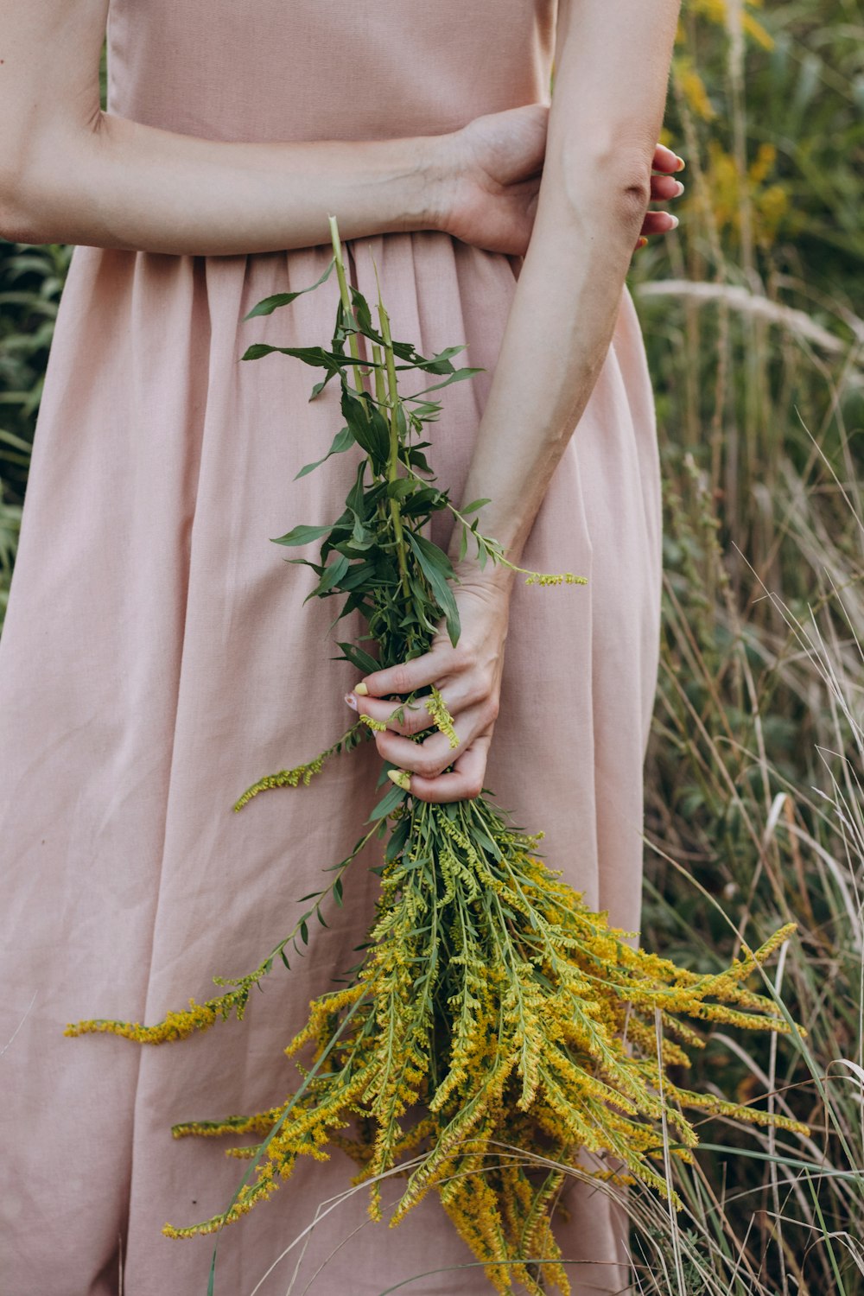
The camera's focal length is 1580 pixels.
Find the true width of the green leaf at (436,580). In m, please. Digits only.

0.014

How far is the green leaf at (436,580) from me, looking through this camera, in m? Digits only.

0.878

